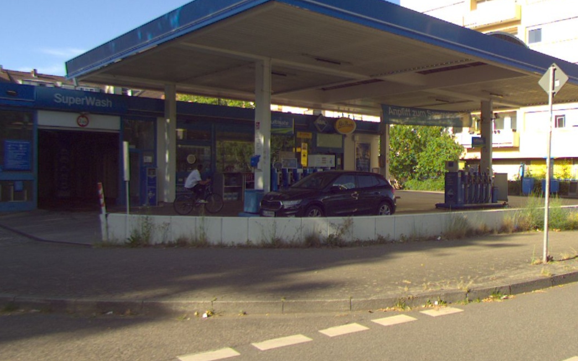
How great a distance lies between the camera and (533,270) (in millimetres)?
7844

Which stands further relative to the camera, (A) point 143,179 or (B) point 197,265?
(A) point 143,179

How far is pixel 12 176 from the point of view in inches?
742

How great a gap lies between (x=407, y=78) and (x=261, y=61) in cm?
640

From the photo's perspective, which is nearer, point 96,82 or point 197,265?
point 197,265

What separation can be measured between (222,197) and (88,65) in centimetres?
677

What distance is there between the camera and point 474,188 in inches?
879

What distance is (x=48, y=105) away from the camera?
1931 cm

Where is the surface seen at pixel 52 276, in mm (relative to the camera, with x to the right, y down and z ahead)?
(-3126, 1231, 7726)

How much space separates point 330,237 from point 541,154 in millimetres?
32614

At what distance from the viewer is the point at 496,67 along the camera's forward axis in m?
18.2

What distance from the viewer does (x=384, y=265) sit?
27.2 ft

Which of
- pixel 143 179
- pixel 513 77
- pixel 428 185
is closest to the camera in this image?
pixel 513 77

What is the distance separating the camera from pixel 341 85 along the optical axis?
24.6 meters

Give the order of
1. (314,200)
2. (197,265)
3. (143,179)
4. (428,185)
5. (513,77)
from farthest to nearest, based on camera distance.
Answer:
(428,185) → (143,179) → (513,77) → (314,200) → (197,265)

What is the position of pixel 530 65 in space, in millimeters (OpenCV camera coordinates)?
(7485, -3439, 16303)

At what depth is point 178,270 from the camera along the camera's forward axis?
7987 millimetres

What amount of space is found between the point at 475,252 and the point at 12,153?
50.9 ft

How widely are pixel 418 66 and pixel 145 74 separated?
976cm

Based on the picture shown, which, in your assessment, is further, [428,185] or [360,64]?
[428,185]

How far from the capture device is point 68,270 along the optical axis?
823 cm

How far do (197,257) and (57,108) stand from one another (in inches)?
503

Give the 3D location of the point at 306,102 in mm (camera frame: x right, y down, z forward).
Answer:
(927, -3680, 26958)
